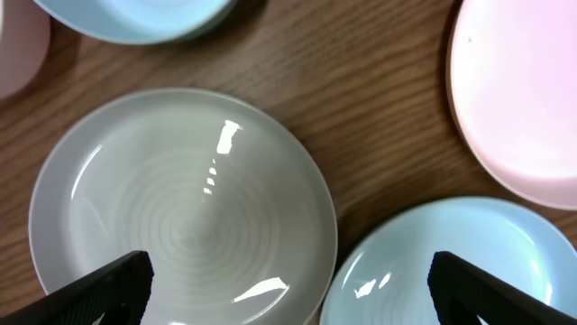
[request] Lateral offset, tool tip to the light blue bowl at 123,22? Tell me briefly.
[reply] Maybe 9.7 centimetres left.
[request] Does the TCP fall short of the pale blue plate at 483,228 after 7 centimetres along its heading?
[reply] Yes
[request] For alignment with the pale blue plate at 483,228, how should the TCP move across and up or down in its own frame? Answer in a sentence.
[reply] It's 13.9 centimetres right and 5.7 centimetres down in the gripper's frame.
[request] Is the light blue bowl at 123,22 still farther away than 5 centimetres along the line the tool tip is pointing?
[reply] Yes
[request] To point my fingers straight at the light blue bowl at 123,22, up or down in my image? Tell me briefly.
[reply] Up from the camera's view.
